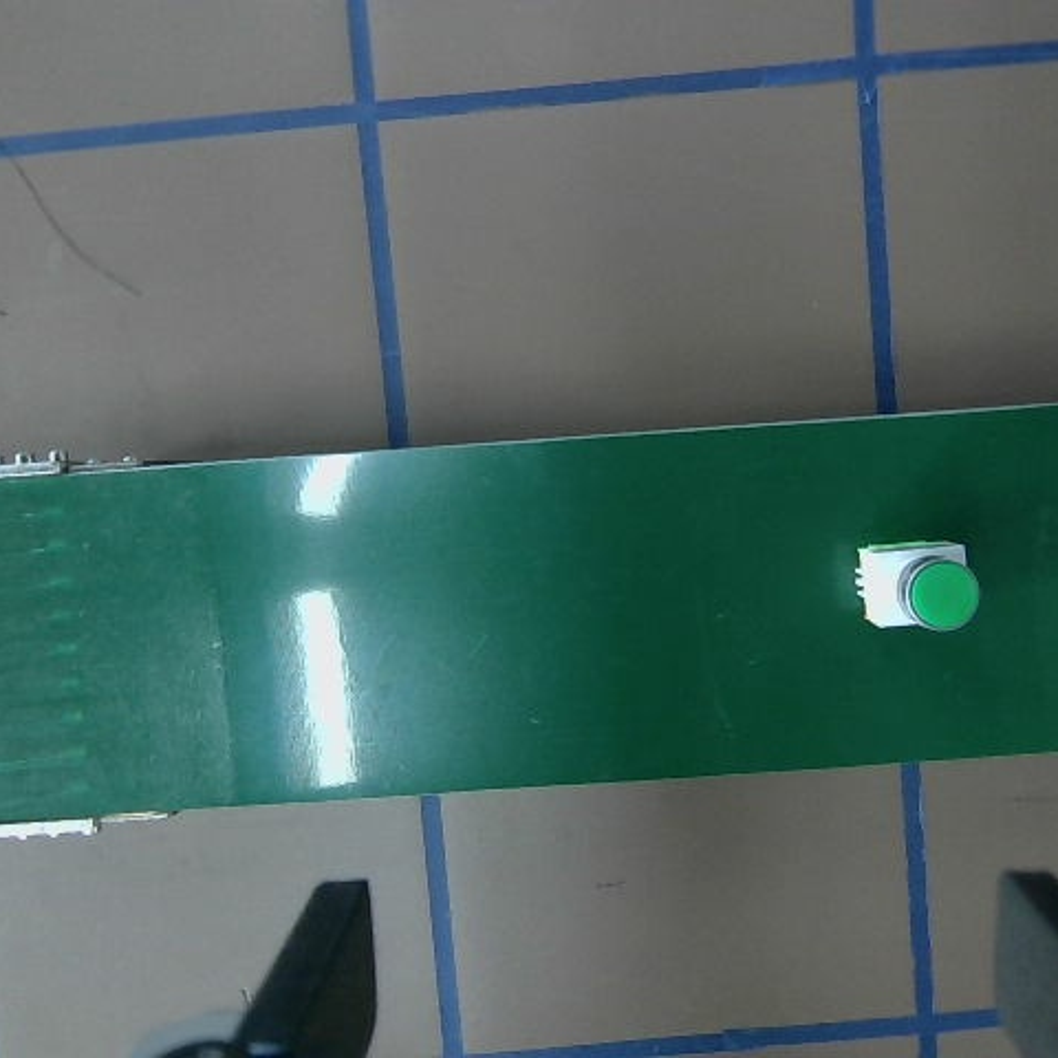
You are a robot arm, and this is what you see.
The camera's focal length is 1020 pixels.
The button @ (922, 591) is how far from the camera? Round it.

About 0.38 m

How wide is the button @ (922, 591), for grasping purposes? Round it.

About 0.03 m

